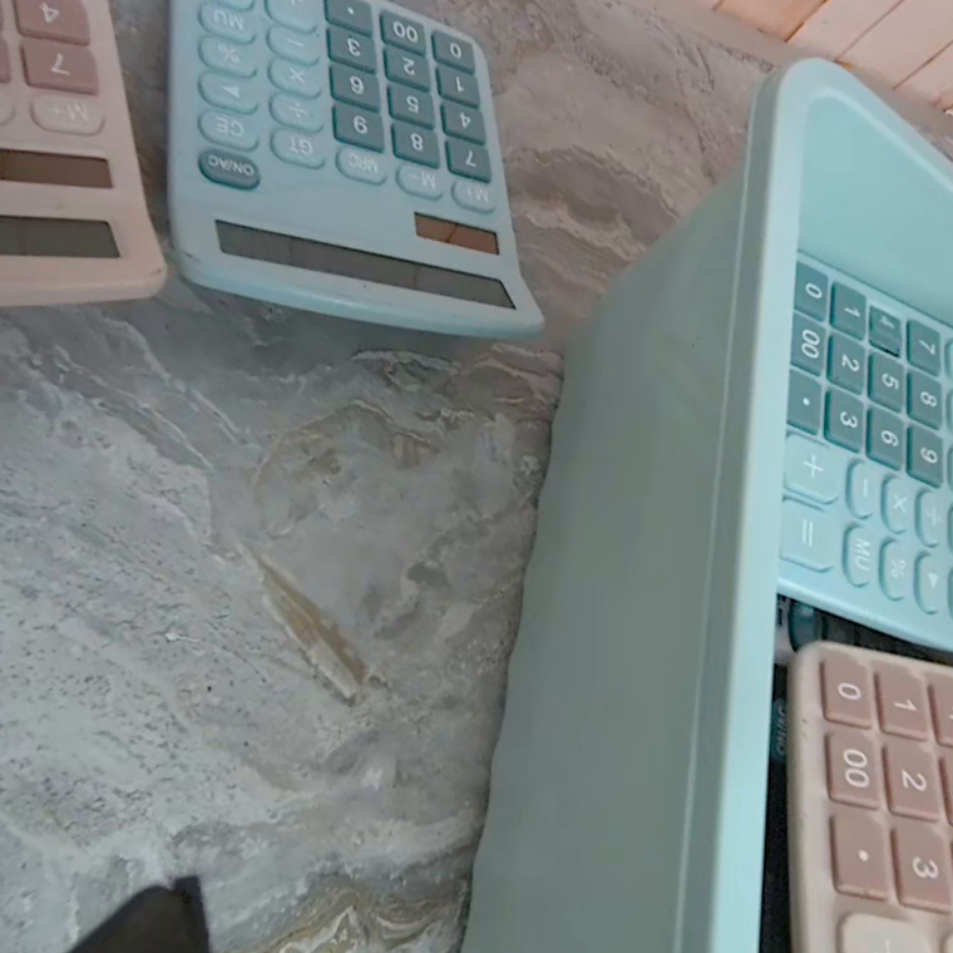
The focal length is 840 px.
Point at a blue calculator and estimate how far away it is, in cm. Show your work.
Pixel: (336, 169)
Edge pixels: (170, 130), (498, 137)
Size in pixels = √((498 − 170)² + (137 − 130)²) = 328 px
Physical size ≈ 11.6 cm
Distance from the camera = focal length × physical size ÷ size in pixels = 840 × 11.6 ÷ 328 = 29.7 cm
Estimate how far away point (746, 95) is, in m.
0.469
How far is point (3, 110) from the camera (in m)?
0.228
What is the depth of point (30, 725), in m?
0.217
